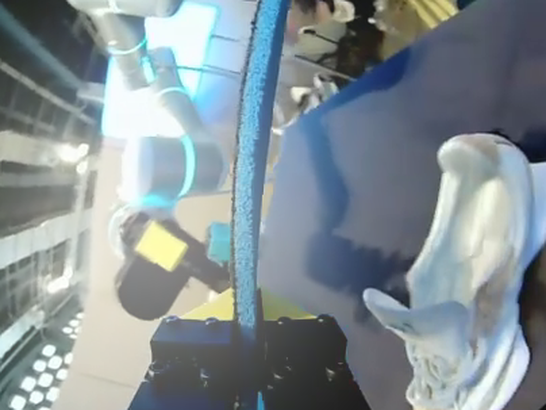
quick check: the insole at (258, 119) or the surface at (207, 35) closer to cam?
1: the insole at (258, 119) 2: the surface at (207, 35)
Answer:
1: the insole at (258, 119)
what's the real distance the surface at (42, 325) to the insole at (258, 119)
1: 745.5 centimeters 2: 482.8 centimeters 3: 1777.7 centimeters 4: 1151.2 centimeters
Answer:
1: 745.5 centimeters
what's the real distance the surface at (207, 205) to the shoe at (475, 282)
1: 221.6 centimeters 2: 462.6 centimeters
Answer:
1: 221.6 centimeters
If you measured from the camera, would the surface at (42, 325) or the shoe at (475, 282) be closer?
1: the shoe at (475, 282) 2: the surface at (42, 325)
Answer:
1: the shoe at (475, 282)
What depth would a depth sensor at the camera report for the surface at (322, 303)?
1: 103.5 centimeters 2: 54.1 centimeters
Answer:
2: 54.1 centimeters
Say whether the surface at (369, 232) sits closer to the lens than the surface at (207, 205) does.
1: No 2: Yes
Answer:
2: Yes
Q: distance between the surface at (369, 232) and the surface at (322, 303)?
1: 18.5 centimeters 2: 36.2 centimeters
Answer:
1: 18.5 centimeters
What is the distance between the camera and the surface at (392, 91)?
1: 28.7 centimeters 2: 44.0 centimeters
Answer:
2: 44.0 centimeters
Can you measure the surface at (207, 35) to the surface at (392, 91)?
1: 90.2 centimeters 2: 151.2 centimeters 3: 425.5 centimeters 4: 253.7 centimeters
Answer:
2: 151.2 centimeters
